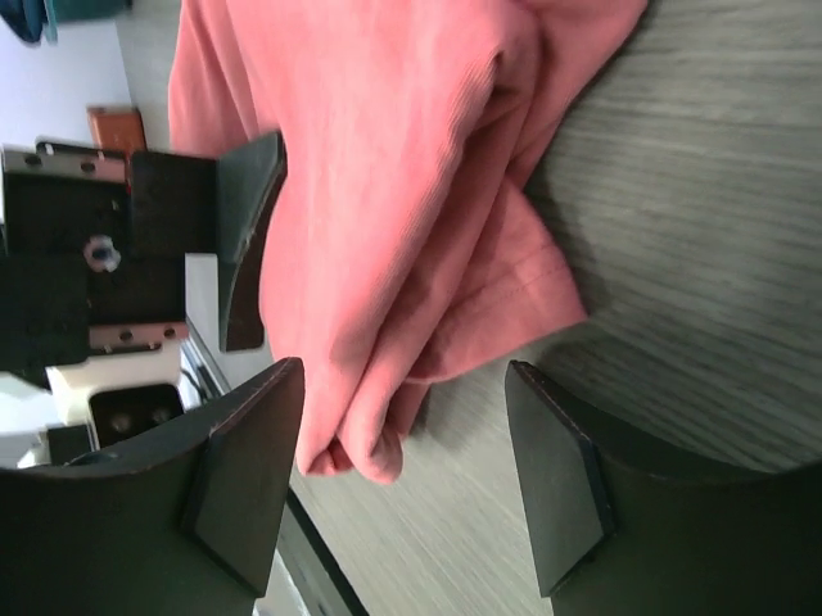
(1) Figure out the distance from the fingertips to the shirt located at (385, 232). Tell me briefly.
Solution: From the fingertips, the distance to the shirt located at (385, 232) comes to 1.6 inches.
